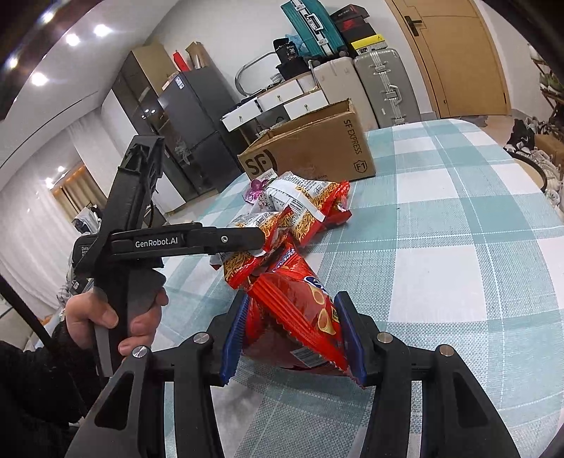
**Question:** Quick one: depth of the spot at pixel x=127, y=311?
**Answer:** That's 12.1 cm.

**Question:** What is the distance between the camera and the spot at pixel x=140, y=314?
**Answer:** 12.9 cm.

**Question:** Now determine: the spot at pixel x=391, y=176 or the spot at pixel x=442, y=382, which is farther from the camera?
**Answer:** The spot at pixel x=391, y=176, I'd say.

